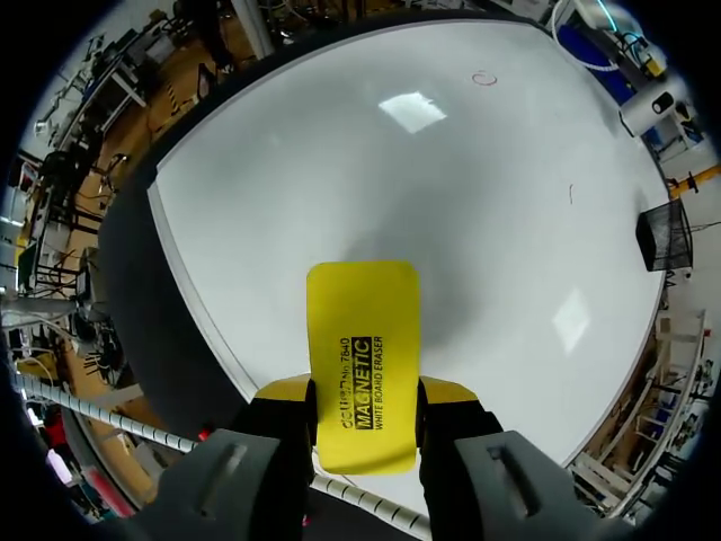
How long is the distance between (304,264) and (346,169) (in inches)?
3.06

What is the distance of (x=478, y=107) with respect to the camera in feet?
0.567

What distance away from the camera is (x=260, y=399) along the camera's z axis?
0.075 metres

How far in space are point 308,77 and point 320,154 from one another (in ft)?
0.380

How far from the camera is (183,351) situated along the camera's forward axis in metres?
0.158

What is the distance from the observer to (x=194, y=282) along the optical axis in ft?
0.530

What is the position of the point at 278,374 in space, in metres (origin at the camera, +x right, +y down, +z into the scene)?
(-0.064, 0.072, 0.155)

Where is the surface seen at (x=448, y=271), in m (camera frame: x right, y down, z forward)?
(0.058, -0.004, 0.160)

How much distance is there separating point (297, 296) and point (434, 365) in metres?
0.107

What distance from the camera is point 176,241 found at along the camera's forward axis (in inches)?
6.50

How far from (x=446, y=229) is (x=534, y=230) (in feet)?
0.277

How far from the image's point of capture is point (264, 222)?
0.164 meters

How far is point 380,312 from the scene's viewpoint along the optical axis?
9.1cm

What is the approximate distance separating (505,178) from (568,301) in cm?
12.4

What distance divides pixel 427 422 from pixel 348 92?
0.249 meters

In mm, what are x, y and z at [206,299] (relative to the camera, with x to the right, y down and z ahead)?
(-129, 19, 160)

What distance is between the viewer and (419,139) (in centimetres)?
16.9

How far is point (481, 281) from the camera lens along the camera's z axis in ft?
0.521
